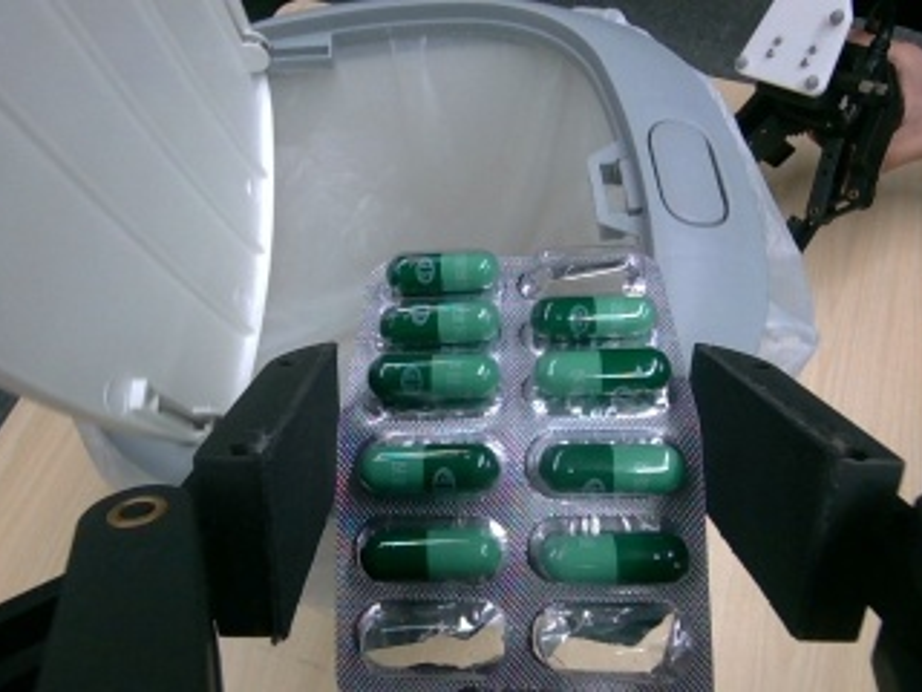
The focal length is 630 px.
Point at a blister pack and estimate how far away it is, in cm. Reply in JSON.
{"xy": [522, 555], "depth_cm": 8.2}
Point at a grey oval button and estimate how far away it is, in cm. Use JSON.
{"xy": [684, 165], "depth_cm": 19.4}
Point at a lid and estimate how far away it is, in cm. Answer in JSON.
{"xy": [61, 122], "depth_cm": 13.1}
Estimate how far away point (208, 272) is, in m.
0.188
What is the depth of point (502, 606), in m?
0.081
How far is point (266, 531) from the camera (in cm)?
6.9
